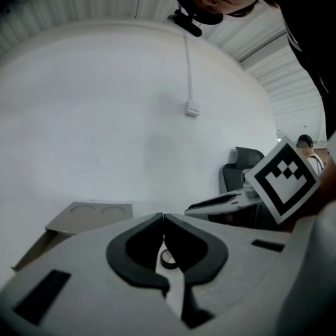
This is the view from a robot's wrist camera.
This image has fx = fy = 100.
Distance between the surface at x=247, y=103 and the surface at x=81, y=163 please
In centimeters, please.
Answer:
~161.2 cm
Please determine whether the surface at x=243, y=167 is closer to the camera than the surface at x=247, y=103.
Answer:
yes
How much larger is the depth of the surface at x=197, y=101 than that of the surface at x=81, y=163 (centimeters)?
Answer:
About 20.3 cm further away.
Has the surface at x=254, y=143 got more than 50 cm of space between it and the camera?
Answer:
yes
